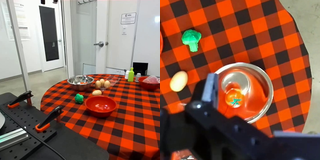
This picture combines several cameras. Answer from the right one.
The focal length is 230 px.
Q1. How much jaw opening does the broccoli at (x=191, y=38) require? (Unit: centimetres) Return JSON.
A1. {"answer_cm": 4.9}

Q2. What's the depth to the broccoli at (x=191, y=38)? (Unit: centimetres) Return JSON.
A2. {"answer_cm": 60.2}

